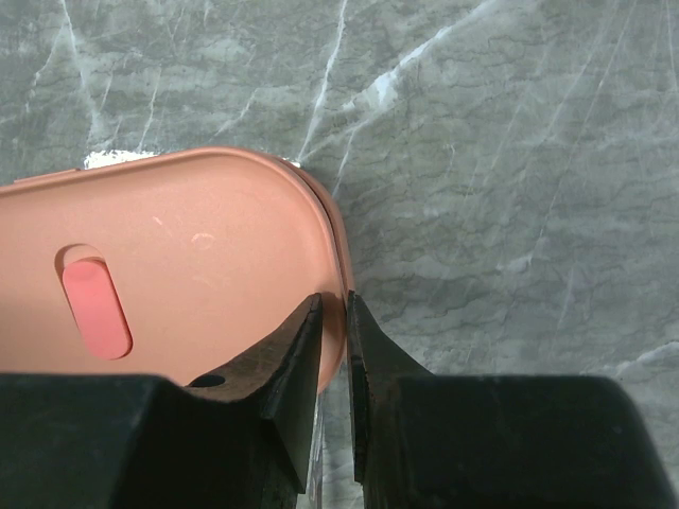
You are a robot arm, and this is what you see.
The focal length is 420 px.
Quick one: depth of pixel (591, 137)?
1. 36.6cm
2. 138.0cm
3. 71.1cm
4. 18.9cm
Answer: 4
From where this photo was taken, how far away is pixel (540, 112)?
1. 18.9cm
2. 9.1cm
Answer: 1
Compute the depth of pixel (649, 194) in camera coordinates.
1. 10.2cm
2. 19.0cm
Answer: 2
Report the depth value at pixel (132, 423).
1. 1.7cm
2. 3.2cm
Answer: 2
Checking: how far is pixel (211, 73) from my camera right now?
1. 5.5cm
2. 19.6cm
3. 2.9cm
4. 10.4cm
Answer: 2
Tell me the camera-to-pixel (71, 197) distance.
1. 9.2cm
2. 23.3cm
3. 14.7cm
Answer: 3
